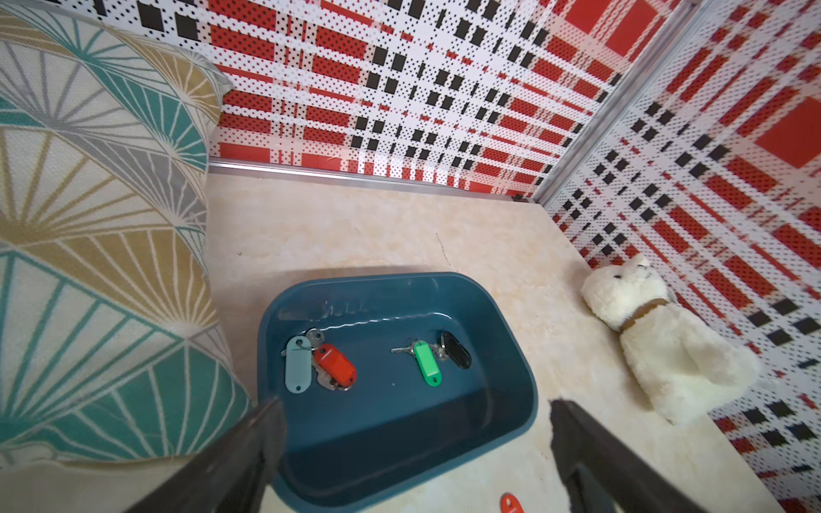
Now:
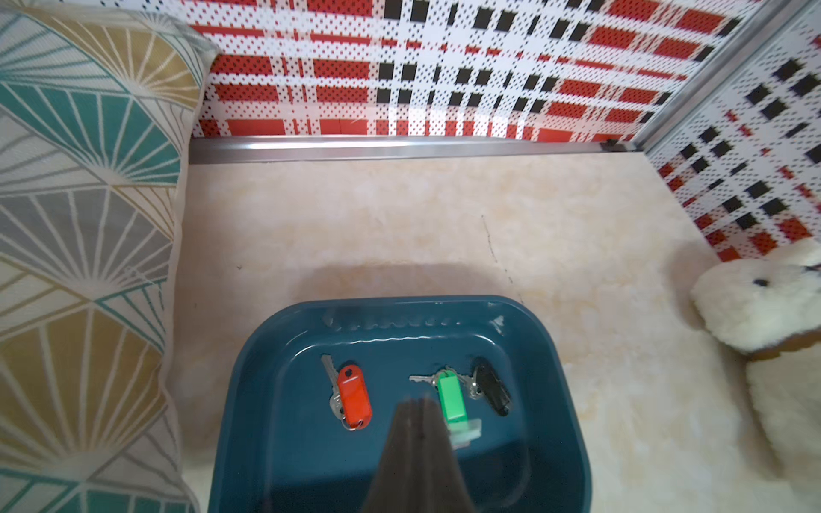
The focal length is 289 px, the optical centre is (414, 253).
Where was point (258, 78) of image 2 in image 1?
[257, 113]
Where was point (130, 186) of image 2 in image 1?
[181, 162]
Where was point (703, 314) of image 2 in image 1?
[589, 304]
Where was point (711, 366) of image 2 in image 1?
[600, 340]
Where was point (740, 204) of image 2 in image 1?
[602, 238]
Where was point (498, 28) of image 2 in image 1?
[442, 106]
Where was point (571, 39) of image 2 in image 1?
[488, 121]
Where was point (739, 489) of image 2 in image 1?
[627, 418]
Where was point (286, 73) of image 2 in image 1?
[282, 113]
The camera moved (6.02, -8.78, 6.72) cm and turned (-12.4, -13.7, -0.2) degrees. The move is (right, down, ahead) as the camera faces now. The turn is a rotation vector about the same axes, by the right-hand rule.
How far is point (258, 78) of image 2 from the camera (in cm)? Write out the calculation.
In image 1: (257, 113)
Lens distortion: small, but non-square pixels can throw off triangulation
Estimated depth ≈ 34.8 cm
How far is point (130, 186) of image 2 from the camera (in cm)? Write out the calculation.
In image 1: (181, 162)
Lens distortion: small
Corrected for the turn = (181, 162) rotated by (12.4, 13.7, 0.2) degrees = (264, 106)
Disparity in x = 264 − 130 = 134 px
Pixels from centre = 264 − 414 = -150 px
Depth = (focal length × move right − pixels from centre × move ahead) / disparity = (289 × 6.02 − (-150) × 6.72) / 134 = (1739.78 − (-1008)) / 134 = 2747.78 / 134 = 20.5 cm
